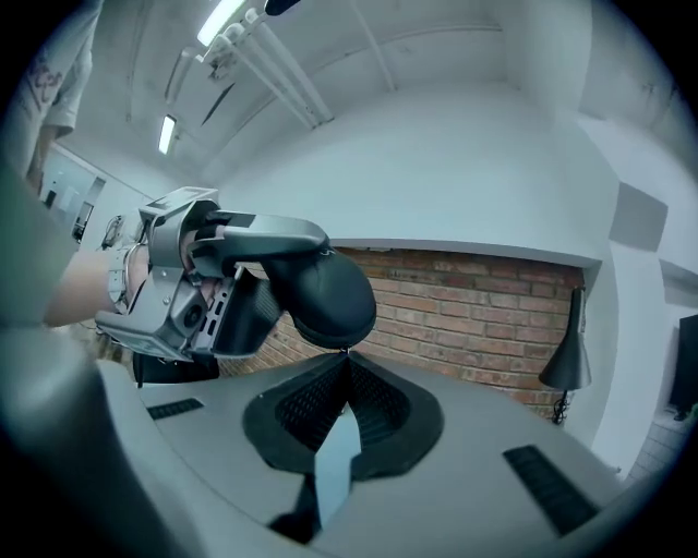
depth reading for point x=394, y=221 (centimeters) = 68.9
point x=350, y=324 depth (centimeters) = 10.4
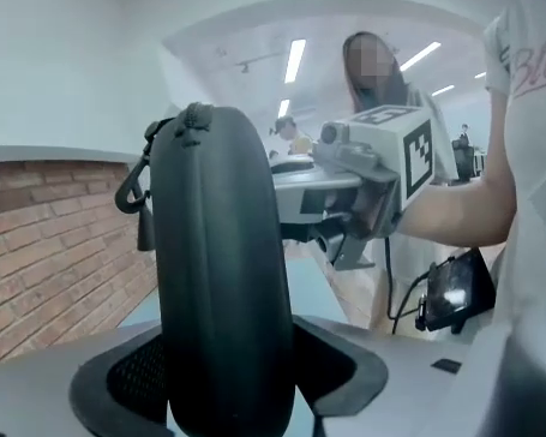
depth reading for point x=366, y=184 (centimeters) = 12.5
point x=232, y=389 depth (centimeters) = 5.9
